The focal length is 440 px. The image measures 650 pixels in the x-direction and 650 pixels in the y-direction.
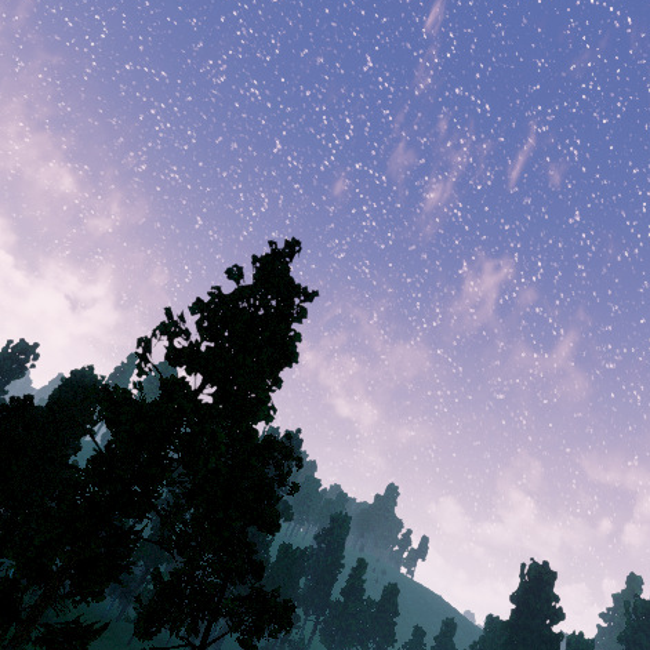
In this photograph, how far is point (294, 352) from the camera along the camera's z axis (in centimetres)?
3233

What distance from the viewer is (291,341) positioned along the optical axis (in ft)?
120

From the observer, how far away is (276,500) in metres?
34.4

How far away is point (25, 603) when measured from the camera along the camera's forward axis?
7205 centimetres

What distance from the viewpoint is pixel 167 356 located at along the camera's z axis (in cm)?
2867

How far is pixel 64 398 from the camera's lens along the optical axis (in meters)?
66.2
